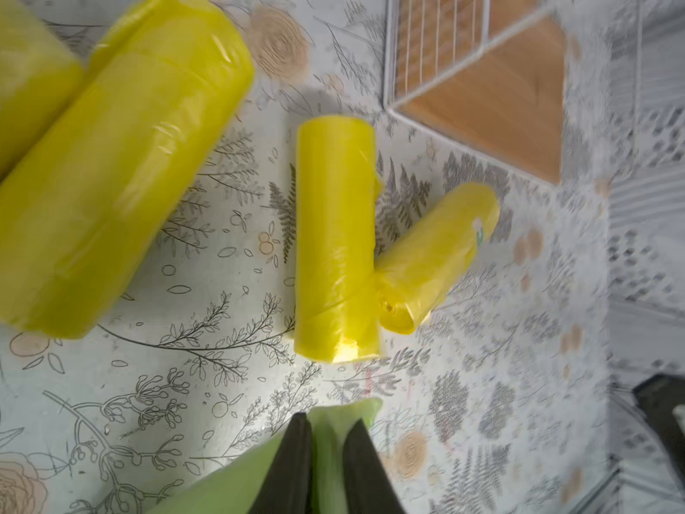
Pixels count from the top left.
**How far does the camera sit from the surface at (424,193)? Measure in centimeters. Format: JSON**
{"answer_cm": 27}

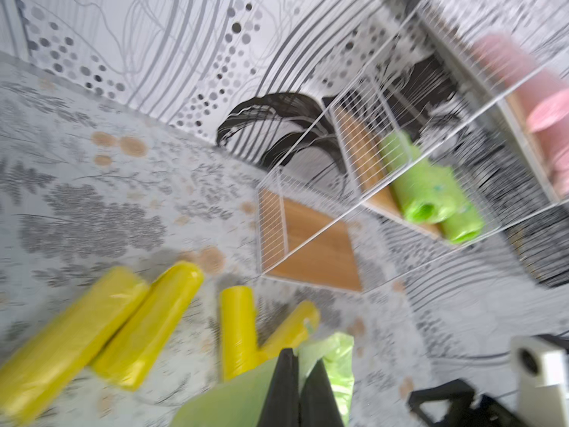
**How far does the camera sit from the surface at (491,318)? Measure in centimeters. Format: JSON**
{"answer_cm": 65}

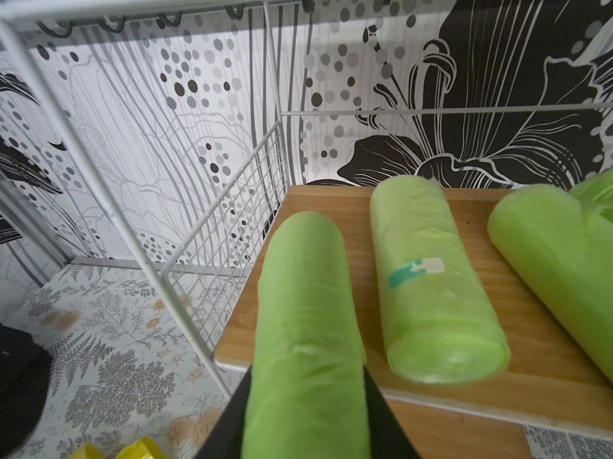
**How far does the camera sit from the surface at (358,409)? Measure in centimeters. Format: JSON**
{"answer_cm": 7}

